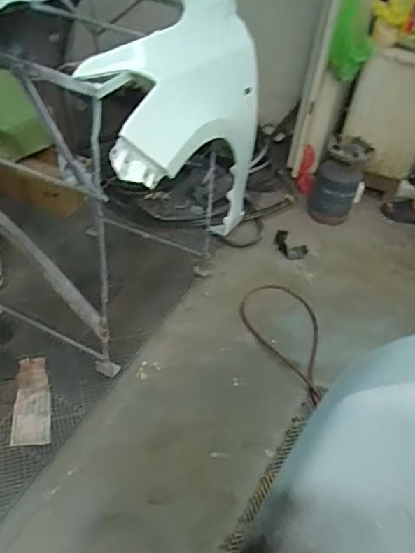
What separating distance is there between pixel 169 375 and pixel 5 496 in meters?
0.64

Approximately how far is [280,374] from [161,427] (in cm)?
48.7

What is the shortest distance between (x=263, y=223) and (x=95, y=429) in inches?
53.33

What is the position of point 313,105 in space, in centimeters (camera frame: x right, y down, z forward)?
(48.4, -78.6, 249.1)

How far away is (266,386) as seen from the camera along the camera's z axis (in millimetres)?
1846

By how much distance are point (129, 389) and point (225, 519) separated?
51.7cm

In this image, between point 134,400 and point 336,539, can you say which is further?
point 134,400

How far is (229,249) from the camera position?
2.34m

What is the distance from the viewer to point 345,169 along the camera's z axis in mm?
2361

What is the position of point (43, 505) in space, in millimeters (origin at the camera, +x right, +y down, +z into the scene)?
(-452, 630, 1415)

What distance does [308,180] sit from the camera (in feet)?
8.98

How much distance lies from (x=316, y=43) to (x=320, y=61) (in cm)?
18.2

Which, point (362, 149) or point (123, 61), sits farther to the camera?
point (362, 149)

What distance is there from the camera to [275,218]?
2.57 meters

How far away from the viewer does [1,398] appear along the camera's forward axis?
165.8cm

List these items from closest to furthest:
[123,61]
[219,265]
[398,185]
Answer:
[123,61], [219,265], [398,185]

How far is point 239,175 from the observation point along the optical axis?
72.41 inches

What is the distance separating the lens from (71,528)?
1.40 meters

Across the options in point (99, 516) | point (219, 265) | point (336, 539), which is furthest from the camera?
point (219, 265)

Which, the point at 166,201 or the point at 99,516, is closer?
the point at 99,516

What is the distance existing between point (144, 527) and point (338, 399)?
0.96 m

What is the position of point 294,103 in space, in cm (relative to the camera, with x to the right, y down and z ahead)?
(43.9, -87.9, 274.9)

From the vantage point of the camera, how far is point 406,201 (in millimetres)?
2615
